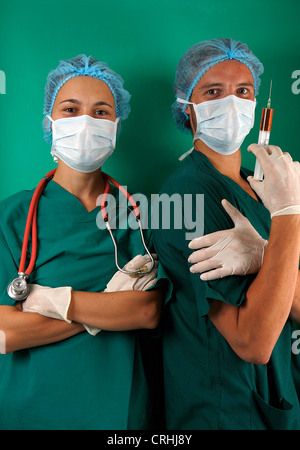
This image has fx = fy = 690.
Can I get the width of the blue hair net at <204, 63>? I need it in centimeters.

Approximately 20.6 centimeters.

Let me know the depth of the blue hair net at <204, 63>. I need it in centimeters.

Estimated at 148.7 centimeters.

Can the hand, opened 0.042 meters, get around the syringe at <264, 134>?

yes

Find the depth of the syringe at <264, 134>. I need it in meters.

Its depth is about 1.399 meters.

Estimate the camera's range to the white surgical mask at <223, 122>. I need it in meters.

Roughly 1.441 meters from the viewpoint.

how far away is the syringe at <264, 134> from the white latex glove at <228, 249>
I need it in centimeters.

Looks like 26.7 centimeters.

